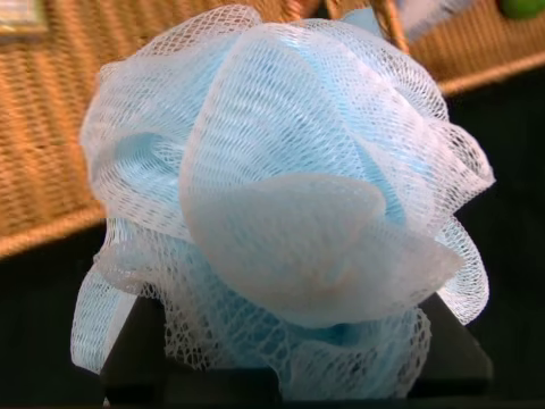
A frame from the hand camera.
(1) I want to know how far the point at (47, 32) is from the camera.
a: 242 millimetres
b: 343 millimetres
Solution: a
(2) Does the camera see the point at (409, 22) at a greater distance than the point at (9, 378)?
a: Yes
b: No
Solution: a
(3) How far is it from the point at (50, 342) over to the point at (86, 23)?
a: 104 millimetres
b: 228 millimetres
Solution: b
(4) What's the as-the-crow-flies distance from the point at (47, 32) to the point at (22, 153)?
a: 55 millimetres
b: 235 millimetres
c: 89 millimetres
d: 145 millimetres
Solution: c
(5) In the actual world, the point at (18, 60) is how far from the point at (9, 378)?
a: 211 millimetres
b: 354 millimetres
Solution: a
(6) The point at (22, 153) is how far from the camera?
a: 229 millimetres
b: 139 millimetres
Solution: a
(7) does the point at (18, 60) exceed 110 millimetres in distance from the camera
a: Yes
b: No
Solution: a
